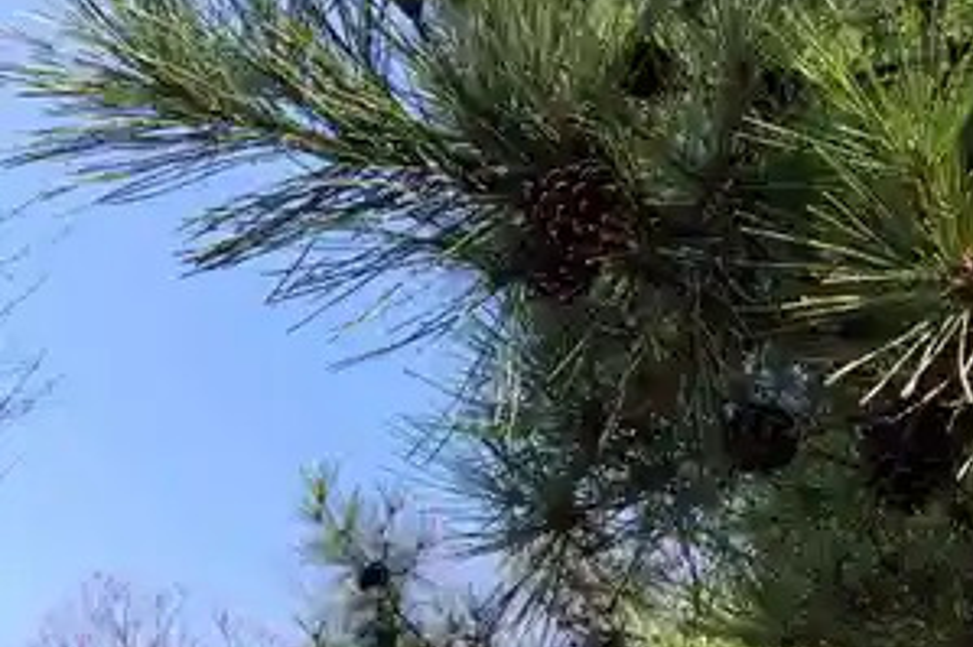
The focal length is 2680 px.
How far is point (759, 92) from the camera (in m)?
1.28
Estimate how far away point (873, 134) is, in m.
1.18
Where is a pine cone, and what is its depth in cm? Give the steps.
Pixel: (574, 229)
Opposite edges: (548, 294), (597, 164)
Span in pixels = √((597 − 548)² + (294 − 164)²) = 139 px
Real span ≈ 6.5 cm
Distance from the camera = focal length × real span / span in pixels = 2680 × 6.5 / 139 = 125.3 cm
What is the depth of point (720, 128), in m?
1.26
